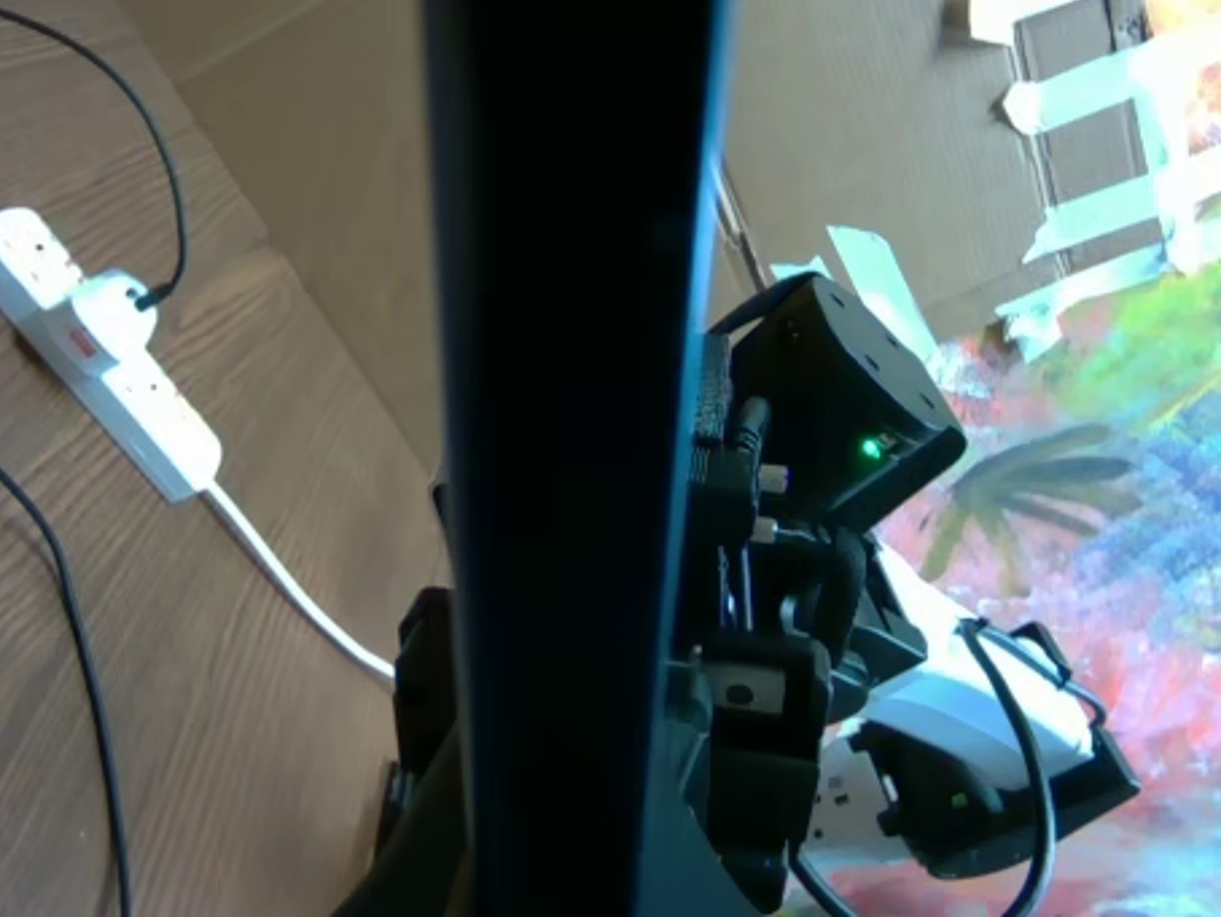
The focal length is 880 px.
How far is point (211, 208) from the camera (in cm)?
81.4
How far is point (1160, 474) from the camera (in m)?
1.072
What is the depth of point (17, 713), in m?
0.421
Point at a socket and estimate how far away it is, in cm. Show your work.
Position in the image: (22, 267)
Edge pixels: (64, 380), (142, 313)
Size in pixels = sqrt((142 - 64)^2 + (380 - 313)^2) = 103 px
Actual size ≈ 6.3 cm
Depth = focal length * actual size / size in pixels = 880 * 6.3 / 103 = 53.8 cm
